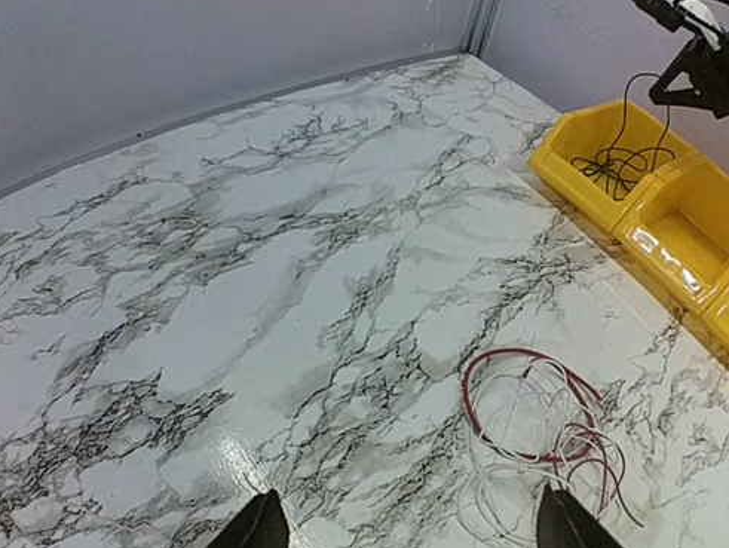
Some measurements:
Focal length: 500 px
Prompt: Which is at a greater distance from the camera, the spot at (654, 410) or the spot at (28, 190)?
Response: Looks like the spot at (28, 190).

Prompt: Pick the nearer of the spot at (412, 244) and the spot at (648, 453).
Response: Should be the spot at (648, 453).

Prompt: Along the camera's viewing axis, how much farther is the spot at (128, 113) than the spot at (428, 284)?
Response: My estimate is 8.6cm.

